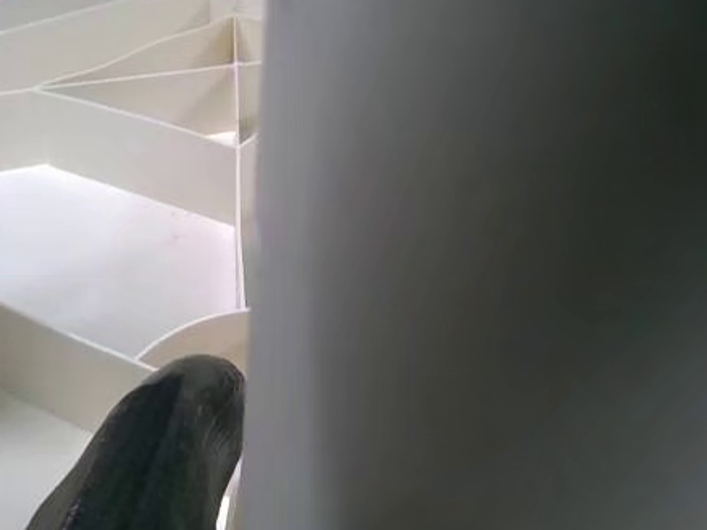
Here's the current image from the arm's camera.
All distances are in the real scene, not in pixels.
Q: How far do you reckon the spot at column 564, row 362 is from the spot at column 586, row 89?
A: 0.023 m.
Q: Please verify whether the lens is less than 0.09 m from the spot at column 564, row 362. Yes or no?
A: Yes.
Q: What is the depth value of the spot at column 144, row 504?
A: 0.060 m.
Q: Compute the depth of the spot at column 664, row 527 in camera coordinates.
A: 0.064 m.
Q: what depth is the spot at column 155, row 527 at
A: 0.059 m.
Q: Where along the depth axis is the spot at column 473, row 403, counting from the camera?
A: 0.058 m.
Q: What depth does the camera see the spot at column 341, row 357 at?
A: 0.053 m.
